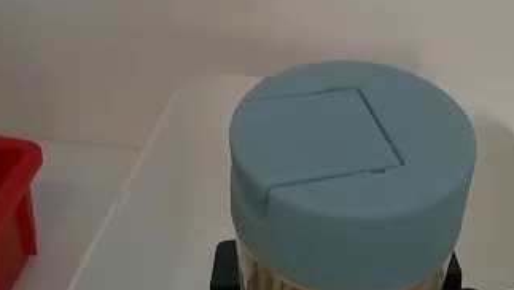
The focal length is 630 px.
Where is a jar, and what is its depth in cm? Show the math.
Position in the image: (355, 155)
Edge pixels: (236, 230), (461, 225)
Apparent span = sqrt((461 - 236)^2 + (230 - 225)^2) = 225 px
Actual span: about 4.2 cm
Depth = focal length * actual span / apparent span = 630 * 4.2 / 225 = 11.8 cm
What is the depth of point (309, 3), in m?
0.43
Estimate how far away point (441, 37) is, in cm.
43.8
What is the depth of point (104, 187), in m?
0.45
